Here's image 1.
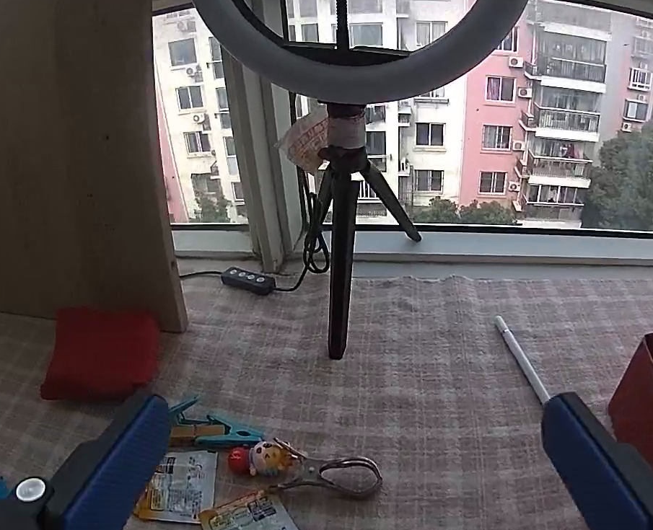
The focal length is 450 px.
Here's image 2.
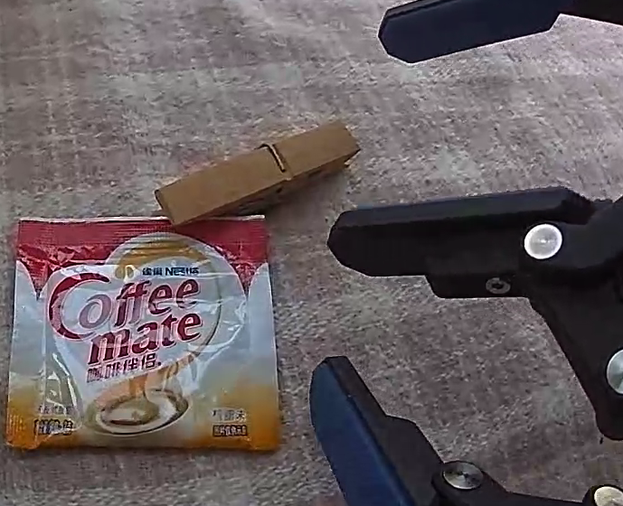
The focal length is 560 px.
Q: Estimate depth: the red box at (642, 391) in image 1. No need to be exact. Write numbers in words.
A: Twenty-five centimetres
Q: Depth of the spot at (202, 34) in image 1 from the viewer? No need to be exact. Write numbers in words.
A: Forty-three centimetres
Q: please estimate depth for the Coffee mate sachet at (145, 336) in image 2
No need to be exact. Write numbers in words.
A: Twelve centimetres
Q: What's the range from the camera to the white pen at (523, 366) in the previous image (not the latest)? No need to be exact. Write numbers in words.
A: Thirty-six centimetres
